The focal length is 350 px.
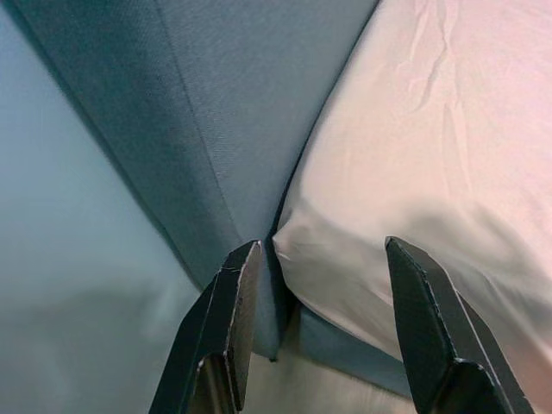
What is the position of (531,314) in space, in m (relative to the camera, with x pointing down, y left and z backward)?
(0.090, -0.206, -0.286)

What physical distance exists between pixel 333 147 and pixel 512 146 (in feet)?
0.672

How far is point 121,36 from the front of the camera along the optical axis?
17.1cm

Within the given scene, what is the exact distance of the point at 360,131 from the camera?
0.391 m

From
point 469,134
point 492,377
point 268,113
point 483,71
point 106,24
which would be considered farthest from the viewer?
point 483,71

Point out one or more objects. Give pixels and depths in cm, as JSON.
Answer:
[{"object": "headboard", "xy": [173, 111], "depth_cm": 20.3}]

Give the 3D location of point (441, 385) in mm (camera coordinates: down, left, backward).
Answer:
(38, -33, -72)

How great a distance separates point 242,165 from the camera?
0.870 ft

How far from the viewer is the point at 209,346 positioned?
0.071 meters

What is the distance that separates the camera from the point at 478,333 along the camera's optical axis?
74 millimetres

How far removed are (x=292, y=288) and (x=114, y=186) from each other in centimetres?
22.8

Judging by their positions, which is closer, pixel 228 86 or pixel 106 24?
pixel 106 24

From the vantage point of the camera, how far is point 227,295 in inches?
3.27

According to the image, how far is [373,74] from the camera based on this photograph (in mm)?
464

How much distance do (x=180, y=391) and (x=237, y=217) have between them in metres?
0.235

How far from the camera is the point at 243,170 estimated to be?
270 mm

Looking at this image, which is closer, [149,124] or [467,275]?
[149,124]

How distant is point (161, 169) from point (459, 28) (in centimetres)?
56.8
